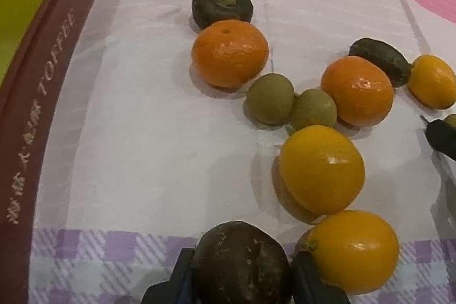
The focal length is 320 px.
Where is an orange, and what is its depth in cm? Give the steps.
Pixel: (319, 163)
Edges: (289, 137), (352, 200)
Size in the image = sqrt((352 - 289)^2 + (200 - 137)^2) = 89 px
Real size ≈ 3.8 cm
Depth = focal length * real size / size in the image = 320 * 3.8 / 89 = 13.7 cm
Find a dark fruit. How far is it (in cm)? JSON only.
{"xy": [241, 268], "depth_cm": 10.2}
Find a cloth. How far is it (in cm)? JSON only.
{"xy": [152, 156], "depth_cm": 14.2}
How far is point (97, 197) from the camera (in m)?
0.129
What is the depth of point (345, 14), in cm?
22.1
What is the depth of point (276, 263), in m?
0.108
